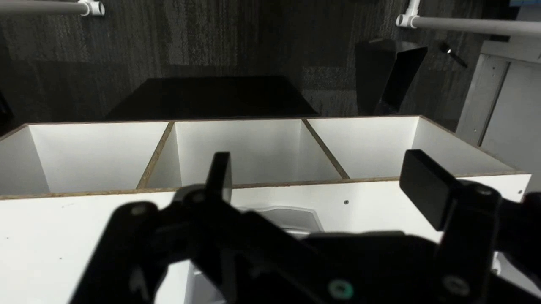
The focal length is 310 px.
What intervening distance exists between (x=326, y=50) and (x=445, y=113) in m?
0.639

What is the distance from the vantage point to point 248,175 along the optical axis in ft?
2.435

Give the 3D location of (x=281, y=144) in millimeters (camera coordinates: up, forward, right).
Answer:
(22, 725, 25)

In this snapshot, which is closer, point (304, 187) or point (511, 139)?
point (304, 187)

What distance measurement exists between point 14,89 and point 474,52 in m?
1.759

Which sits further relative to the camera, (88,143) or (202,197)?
(88,143)

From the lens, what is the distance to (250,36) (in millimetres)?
1117

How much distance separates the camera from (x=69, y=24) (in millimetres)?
1027

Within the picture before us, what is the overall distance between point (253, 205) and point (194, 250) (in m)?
0.336

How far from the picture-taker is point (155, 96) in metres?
0.999

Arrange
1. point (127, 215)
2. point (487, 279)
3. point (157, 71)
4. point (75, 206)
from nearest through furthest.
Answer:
1. point (487, 279)
2. point (127, 215)
3. point (75, 206)
4. point (157, 71)

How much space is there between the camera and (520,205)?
0.114 m

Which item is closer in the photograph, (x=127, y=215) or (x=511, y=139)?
(x=127, y=215)

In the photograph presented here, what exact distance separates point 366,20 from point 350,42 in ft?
0.296

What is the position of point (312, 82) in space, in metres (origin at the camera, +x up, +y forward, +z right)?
(0.280, 1.217, 0.161)

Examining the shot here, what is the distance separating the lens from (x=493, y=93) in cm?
132.4

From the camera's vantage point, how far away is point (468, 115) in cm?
141.5

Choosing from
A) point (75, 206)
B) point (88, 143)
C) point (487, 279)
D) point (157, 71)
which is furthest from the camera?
point (157, 71)

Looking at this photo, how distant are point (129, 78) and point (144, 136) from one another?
0.578m

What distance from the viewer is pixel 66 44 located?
1050 mm

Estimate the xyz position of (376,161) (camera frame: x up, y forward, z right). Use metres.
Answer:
(-0.019, 0.765, 0.260)

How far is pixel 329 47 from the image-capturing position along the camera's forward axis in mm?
1168

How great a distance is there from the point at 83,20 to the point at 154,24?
0.729 feet
